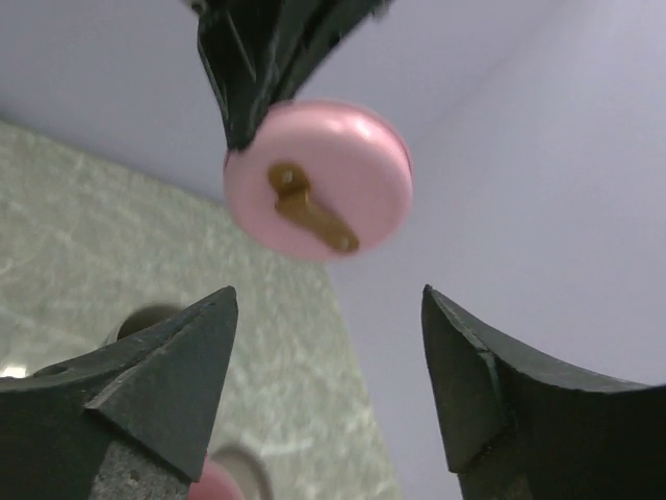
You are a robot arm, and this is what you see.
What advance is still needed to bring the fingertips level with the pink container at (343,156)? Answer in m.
0.081 meters
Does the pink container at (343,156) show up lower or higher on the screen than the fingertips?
higher
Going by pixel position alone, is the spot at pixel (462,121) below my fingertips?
no
